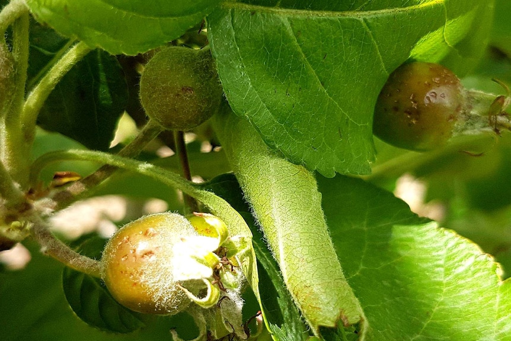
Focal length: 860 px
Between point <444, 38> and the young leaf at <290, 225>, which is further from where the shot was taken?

It would be point <444, 38>.

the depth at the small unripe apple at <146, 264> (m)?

I'd say 0.137 meters.

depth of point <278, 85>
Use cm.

It's roughly 14.5 centimeters from the lens.

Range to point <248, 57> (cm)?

Close to 14.2 centimeters.

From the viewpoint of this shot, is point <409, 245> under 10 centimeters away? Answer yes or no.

No

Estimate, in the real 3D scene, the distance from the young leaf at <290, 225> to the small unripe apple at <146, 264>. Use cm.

That's roughly 2.4 centimeters.

